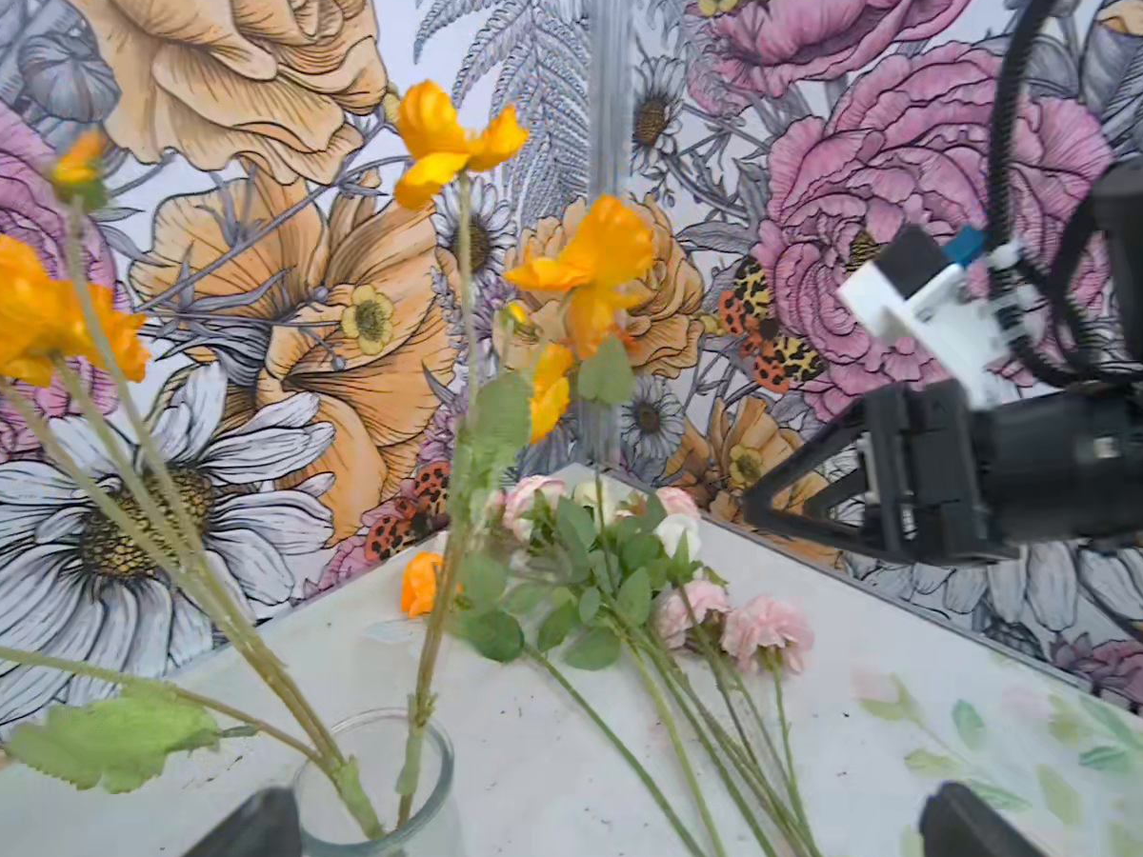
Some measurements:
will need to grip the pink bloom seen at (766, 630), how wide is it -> 3.0 inches
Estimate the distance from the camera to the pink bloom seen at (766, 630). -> 21.8 inches
